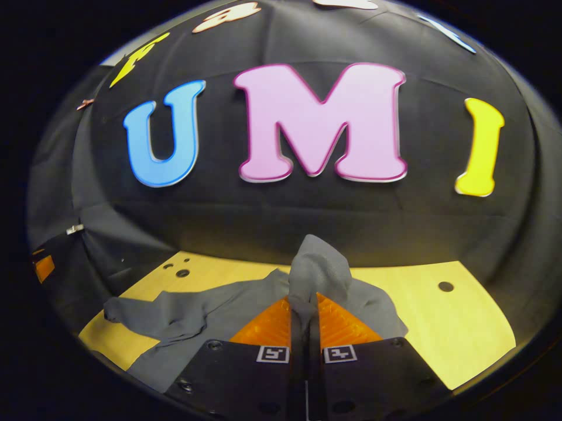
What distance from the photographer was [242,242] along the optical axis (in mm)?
538

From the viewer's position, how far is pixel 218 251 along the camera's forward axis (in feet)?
1.93

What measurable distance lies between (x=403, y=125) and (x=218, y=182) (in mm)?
445

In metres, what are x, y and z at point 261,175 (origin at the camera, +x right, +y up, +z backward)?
(-0.044, 0.088, -0.404)

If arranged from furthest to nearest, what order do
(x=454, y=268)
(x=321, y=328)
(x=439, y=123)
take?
1. (x=454, y=268)
2. (x=439, y=123)
3. (x=321, y=328)

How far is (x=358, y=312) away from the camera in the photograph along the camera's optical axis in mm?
138

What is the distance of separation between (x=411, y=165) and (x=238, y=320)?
55.8 centimetres

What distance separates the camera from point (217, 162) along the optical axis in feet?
1.35

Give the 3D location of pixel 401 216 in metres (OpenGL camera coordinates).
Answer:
(0.293, -0.016, -0.389)

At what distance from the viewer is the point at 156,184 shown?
1.483 feet

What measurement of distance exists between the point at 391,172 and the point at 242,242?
447mm

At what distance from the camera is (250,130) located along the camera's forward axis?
0.36 m

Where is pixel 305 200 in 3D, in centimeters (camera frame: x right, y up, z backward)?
(5.6, 2.5, -42.1)

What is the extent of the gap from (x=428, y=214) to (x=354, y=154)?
0.871 ft

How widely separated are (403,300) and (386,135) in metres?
0.44

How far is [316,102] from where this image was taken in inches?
12.12

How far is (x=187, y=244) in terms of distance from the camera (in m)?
0.61

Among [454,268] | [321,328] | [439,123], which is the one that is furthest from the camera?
[454,268]

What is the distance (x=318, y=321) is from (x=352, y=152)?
345 millimetres

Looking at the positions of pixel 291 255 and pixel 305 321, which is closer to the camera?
pixel 305 321

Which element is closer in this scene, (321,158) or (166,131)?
(321,158)

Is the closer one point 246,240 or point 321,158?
point 321,158

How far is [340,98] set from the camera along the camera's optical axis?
0.29 metres
